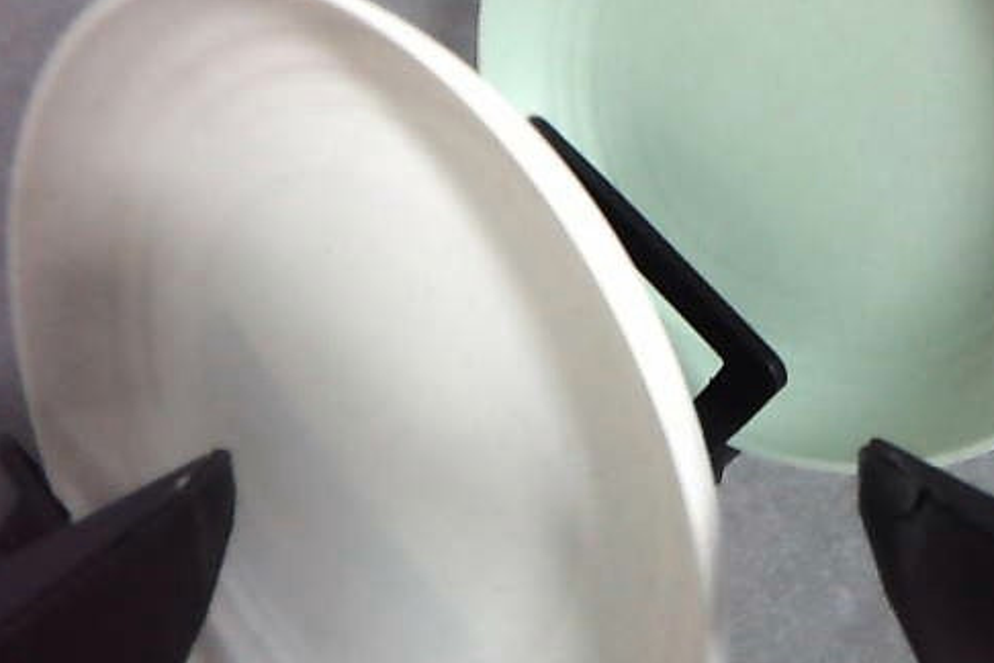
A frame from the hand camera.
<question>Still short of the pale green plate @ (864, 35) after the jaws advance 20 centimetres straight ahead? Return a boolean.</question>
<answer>false</answer>
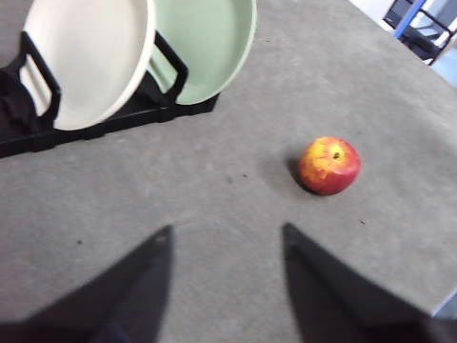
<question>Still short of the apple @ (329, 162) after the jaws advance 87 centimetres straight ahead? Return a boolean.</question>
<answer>false</answer>
